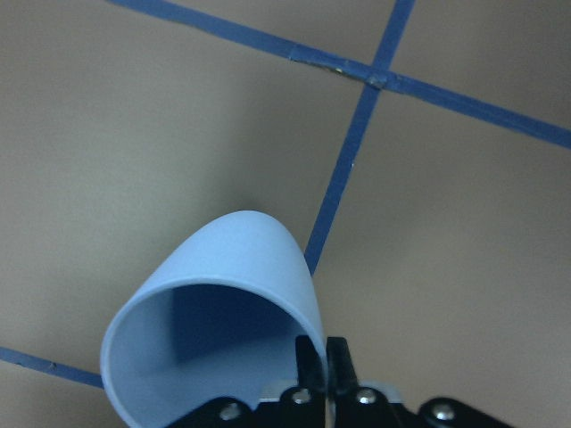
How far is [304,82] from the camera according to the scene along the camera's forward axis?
0.233m

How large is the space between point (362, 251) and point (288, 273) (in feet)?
0.323

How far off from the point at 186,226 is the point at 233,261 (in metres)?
0.114

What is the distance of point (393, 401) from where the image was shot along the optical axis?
0.396 ft

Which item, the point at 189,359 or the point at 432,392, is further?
the point at 432,392

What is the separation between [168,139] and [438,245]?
0.173 metres

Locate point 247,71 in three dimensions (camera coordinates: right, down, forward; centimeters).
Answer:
(-2.4, -8.0, 23.3)

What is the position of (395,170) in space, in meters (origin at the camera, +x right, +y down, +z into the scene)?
(0.062, -0.025, 0.242)

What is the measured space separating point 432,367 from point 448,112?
16.1 cm

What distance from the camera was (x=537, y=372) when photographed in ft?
0.872

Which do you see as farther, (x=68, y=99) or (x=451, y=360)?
(x=451, y=360)

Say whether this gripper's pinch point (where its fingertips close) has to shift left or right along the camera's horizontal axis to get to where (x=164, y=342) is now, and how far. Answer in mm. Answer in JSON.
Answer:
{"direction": "left", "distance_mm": 67}

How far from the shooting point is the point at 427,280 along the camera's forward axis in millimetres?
255

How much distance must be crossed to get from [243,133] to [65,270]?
0.142 m

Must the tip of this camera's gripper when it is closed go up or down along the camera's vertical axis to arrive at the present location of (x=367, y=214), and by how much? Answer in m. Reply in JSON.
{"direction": "up", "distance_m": 0.058}

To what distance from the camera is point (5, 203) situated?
252 millimetres

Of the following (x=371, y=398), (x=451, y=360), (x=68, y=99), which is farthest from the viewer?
(x=451, y=360)

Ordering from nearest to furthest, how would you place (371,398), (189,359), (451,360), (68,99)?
(371,398) < (189,359) < (68,99) < (451,360)

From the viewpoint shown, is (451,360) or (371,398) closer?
(371,398)

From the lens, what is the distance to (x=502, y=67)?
0.752ft

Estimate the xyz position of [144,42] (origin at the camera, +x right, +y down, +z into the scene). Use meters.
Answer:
(-0.082, -0.096, 0.231)

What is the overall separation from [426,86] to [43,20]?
218 millimetres

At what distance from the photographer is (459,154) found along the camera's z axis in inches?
9.42

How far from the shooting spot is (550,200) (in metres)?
0.243

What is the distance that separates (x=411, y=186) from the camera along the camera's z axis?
0.799 ft

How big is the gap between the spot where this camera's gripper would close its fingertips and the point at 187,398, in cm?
5.8

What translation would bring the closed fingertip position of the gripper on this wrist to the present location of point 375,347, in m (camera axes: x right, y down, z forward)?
(0.043, 0.028, 0.104)
